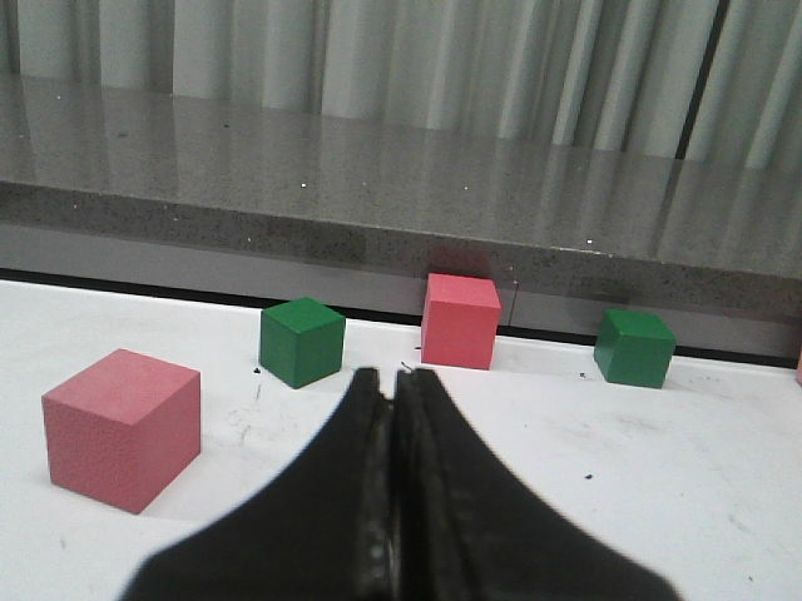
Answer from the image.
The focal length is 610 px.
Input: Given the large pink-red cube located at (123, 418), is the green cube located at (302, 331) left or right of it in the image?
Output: Right.
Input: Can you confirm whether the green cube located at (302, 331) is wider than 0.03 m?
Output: Yes.
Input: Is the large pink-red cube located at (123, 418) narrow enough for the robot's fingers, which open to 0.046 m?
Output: No.
